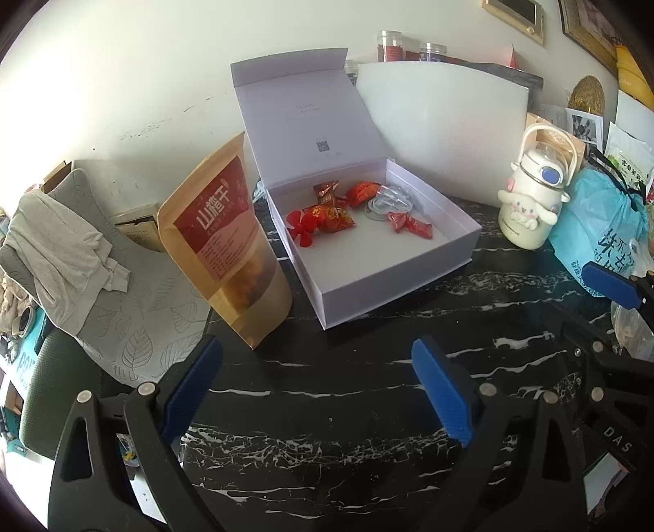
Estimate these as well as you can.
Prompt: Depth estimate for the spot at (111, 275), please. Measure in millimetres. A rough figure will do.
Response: 591 mm

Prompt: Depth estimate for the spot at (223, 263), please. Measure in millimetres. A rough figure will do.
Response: 184 mm

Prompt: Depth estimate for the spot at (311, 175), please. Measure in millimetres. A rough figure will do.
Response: 379 mm

